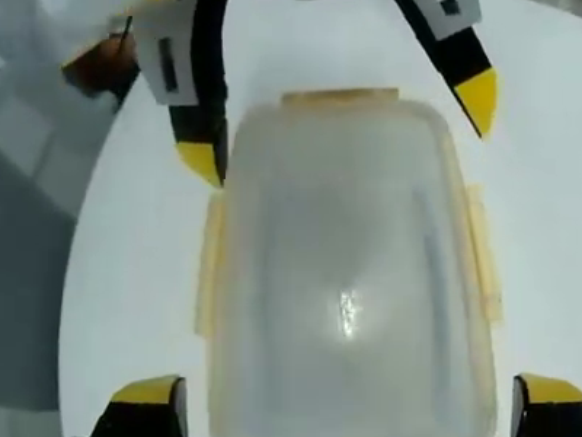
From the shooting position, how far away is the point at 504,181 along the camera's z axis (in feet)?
0.620

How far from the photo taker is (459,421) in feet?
0.427

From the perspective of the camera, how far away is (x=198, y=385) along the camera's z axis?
0.557ft

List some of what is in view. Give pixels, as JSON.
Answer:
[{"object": "clear plastic container", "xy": [345, 284]}]

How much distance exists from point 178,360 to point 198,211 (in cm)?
10.6

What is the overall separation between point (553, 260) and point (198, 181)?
273 mm

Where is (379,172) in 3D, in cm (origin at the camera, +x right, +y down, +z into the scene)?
(6.0, -3.2, 20.6)

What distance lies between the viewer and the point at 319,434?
0.145m

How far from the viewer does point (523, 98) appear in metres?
0.222

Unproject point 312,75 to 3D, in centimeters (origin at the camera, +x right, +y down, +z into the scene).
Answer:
(1.5, -13.5, 26.9)

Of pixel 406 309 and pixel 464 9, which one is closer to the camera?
pixel 464 9

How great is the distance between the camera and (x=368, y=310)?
6.66 inches

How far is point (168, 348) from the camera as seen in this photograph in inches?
7.23

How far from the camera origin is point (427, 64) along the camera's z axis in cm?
25.6

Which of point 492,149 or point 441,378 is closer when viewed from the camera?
point 441,378

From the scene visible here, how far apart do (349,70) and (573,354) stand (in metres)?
0.302

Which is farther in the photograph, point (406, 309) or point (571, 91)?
point (571, 91)

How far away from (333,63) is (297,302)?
0.738ft
